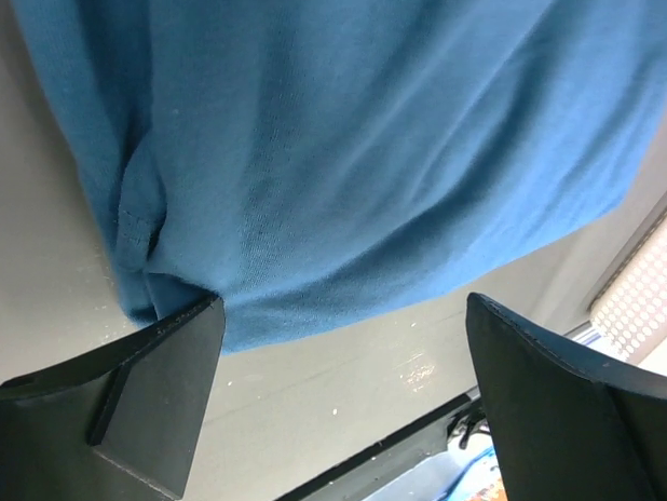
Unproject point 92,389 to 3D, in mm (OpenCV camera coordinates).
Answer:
(-42, 24, 74)

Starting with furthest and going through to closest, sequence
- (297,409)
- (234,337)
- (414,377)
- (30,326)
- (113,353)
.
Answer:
(414,377), (297,409), (234,337), (30,326), (113,353)

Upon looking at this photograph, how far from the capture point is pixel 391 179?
121mm

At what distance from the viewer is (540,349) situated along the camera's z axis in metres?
0.092

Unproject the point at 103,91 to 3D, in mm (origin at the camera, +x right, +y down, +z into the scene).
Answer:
(-49, -34, 90)

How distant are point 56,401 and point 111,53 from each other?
68mm

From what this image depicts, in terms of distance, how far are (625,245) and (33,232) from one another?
0.512 meters

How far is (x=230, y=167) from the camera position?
97mm

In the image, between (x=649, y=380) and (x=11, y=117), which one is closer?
(x=649, y=380)

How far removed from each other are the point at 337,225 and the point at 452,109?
0.045 metres

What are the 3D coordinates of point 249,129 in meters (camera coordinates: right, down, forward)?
(-0.018, -0.026, 0.092)

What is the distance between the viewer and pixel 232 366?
0.672ft

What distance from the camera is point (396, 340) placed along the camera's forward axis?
0.286m

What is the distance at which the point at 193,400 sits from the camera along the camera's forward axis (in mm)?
121

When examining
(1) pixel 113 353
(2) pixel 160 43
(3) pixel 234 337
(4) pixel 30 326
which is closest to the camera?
(2) pixel 160 43

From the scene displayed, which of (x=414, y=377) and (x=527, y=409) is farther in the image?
(x=414, y=377)

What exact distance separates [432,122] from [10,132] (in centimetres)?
10.3

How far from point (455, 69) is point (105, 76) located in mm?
82

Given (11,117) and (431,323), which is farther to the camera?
(431,323)

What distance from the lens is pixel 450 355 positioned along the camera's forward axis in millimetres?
367

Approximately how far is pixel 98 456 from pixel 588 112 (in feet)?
0.600

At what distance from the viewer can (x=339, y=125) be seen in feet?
0.324

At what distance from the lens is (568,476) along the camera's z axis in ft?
0.260
